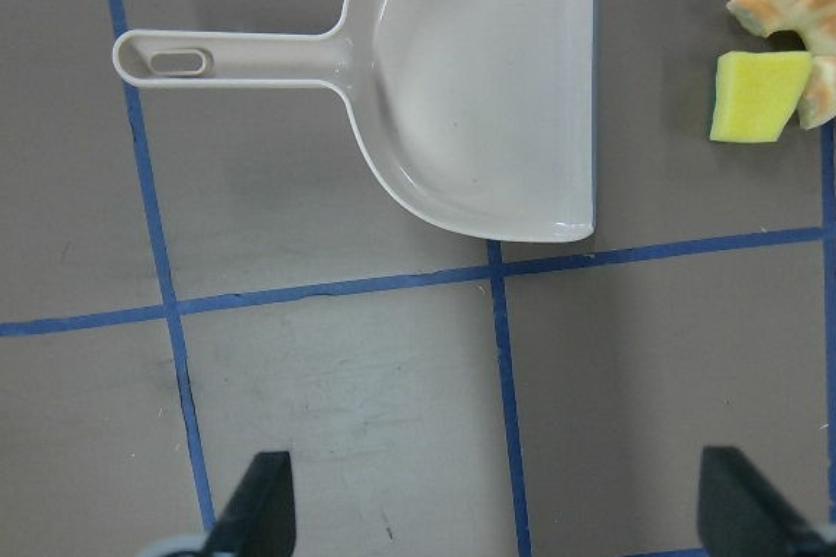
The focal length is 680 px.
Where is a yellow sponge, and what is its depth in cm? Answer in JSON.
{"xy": [758, 84], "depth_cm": 43.9}
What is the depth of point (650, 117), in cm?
47.0
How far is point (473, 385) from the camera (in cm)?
50.0
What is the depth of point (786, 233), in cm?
48.2
